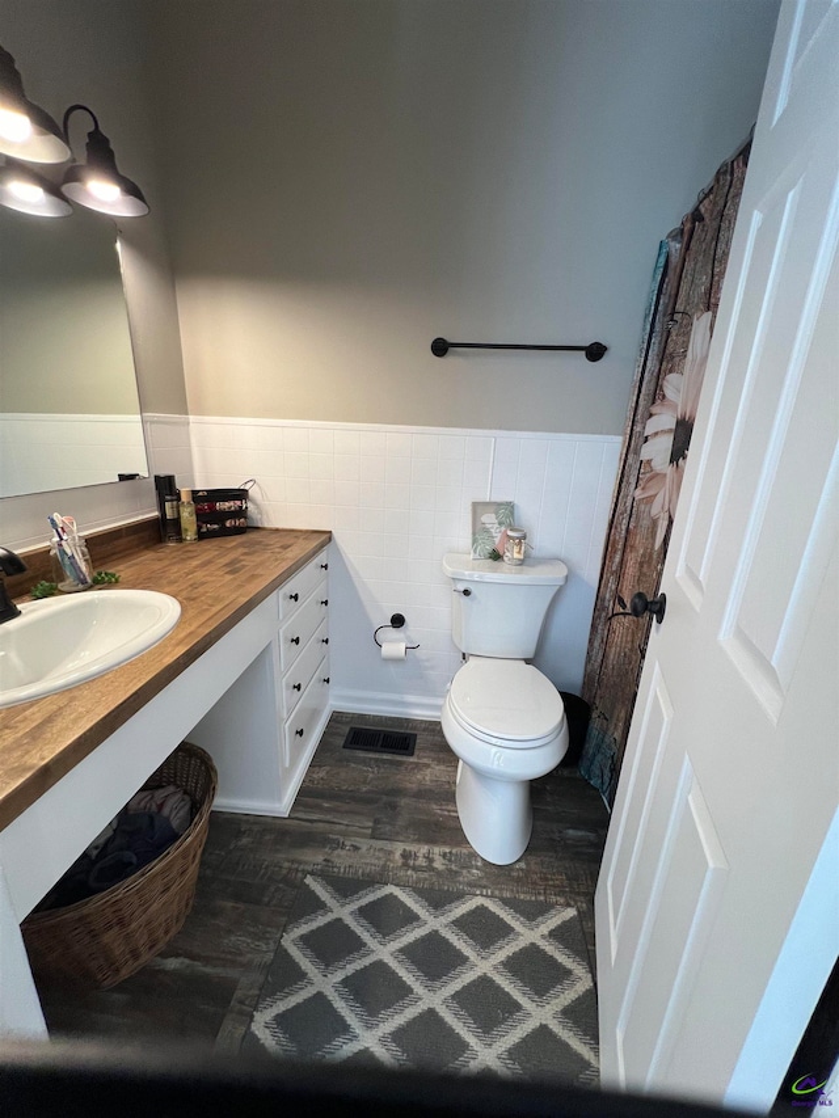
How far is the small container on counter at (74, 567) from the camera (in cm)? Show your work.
Endpoints: (70, 537), (70, 592)
Physical size ~ 14.0 cm
Size in the image = 592 - 537 = 55 px
Focal length ~ 430 px
Distance from the camera = focal length * physical size / size in the image = 430 * 14.0 / 55 = 109.5 cm
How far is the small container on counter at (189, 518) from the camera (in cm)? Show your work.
Endpoints: (185, 488), (190, 543)
Physical size ~ 19.9 cm
Size in the image = sqrt((190 - 185)**2 + (543 - 488)**2) = 55 px
Distance from the camera = focal length * physical size / size in the image = 430 * 19.9 / 55 = 155.6 cm
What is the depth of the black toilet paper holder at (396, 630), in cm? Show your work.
Endpoints: (374, 643), (418, 644)
Physical size ~ 18.7 cm
Size in the image = sqrt((418 - 374)**2 + (644 - 643)**2) = 44 px
Distance from the camera = focal length * physical size / size in the image = 430 * 18.7 / 44 = 182.8 cm
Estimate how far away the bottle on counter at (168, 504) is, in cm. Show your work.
Endpoints: (164, 475), (173, 543)
Physical size ~ 24.3 cm
Size in the image = sqrt((173 - 164)**2 + (543 - 475)**2) = 69 px
Distance from the camera = focal length * physical size / size in the image = 430 * 24.3 / 69 = 151.4 cm
